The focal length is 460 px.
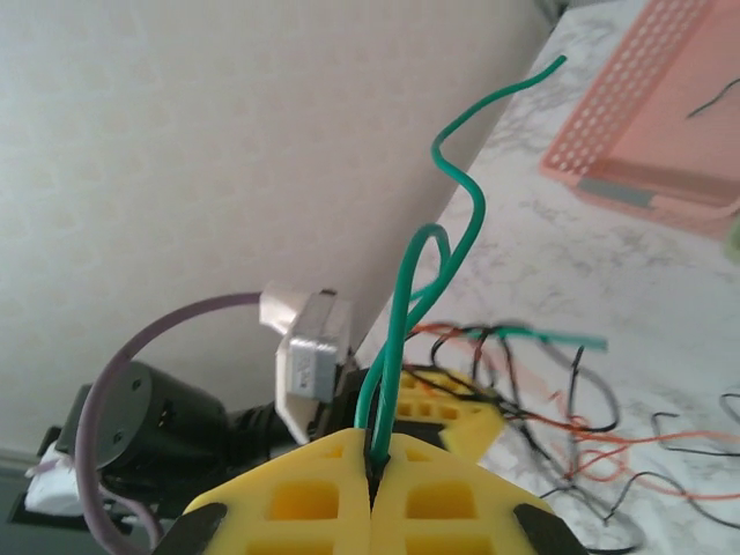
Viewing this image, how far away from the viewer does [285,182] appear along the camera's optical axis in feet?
2.19

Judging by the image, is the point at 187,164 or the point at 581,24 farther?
the point at 581,24

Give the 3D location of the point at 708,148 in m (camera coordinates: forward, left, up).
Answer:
(0.455, -0.340, 0.134)

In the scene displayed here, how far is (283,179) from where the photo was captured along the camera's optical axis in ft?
2.18

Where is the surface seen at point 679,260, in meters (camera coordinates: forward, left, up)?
(0.436, -0.298, 0.020)

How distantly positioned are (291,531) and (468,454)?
0.640 ft

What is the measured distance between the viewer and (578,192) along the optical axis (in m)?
0.48

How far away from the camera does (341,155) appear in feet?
2.28

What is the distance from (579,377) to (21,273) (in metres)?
0.65

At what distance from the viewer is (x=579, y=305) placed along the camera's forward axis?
1.621 feet

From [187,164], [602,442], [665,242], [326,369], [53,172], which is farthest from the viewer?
[187,164]

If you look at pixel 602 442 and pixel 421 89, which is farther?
pixel 421 89

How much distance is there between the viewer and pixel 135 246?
0.60 metres

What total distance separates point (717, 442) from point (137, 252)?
65.6cm

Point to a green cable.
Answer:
(390, 347)

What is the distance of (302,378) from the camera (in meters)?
0.22

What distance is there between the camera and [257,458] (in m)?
0.27

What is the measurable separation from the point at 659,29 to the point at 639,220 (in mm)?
220
